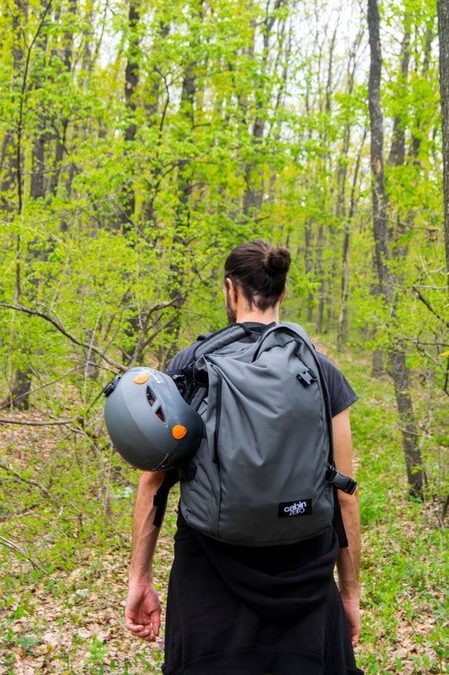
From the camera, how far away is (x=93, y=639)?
424 cm

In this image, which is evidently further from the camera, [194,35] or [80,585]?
[194,35]

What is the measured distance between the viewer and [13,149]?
11.1 m

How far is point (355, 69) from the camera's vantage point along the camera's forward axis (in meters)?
30.9

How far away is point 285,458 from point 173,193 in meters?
9.23

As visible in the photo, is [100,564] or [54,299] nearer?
[100,564]

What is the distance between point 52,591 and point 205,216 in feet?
20.9

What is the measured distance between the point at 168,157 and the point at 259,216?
3.20m

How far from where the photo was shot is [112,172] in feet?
31.2

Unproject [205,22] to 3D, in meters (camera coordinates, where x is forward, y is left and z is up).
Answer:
(10.80, 0.34, 5.51)

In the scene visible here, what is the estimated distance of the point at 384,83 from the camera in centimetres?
1227

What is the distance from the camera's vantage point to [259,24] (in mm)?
13352

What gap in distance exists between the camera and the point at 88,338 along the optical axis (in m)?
7.64

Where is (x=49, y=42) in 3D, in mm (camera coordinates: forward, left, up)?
(11414, 3245, 5453)

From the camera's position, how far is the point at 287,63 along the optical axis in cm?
1290

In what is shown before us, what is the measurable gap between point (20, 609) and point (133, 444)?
3.59 metres

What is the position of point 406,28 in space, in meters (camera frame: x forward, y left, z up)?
(11.47, -3.39, 5.75)

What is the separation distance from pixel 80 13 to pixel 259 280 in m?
12.5

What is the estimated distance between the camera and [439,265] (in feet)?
28.8

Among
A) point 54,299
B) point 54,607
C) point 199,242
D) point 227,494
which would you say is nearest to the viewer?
point 227,494

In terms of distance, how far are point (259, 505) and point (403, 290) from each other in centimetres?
819

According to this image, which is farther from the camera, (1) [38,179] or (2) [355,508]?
(1) [38,179]

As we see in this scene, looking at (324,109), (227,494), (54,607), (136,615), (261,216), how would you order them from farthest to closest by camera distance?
(324,109)
(261,216)
(54,607)
(136,615)
(227,494)
